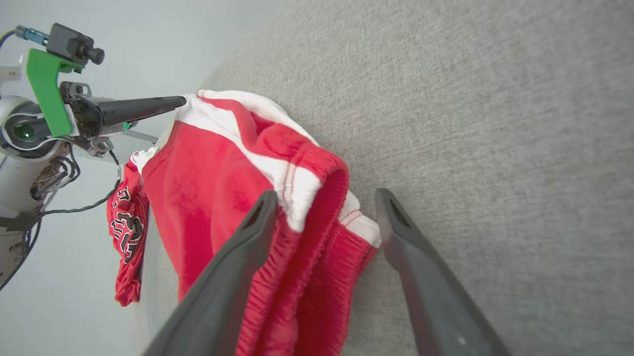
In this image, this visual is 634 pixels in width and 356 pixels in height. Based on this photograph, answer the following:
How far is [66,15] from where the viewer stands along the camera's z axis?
0.567 metres

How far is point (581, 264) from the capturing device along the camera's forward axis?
0.228 ft

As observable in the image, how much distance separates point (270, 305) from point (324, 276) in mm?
27

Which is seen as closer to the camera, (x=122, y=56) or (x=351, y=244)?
(x=351, y=244)

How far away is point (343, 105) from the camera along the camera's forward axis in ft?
0.481

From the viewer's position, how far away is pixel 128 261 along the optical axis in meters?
0.420

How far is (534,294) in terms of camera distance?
0.249ft

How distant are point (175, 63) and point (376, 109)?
0.829 m

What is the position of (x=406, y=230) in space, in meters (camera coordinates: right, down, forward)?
(0.030, 0.018, 0.081)

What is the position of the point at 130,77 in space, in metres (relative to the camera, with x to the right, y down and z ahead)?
(-0.619, -0.332, 0.792)

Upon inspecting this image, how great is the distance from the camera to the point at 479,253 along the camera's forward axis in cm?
8.8

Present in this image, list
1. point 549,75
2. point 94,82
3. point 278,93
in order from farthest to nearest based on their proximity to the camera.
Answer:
point 94,82
point 278,93
point 549,75

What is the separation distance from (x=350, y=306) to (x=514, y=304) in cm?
6.8

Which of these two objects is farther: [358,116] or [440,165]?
[358,116]

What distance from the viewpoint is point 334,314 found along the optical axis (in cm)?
10.9

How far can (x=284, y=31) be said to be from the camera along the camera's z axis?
0.224 m

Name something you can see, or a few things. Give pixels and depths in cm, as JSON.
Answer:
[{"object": "bunched waistband", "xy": [317, 218], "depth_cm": 10.9}, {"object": "garment", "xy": [126, 222], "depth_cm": 41.6}]

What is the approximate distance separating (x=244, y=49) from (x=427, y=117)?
259 millimetres
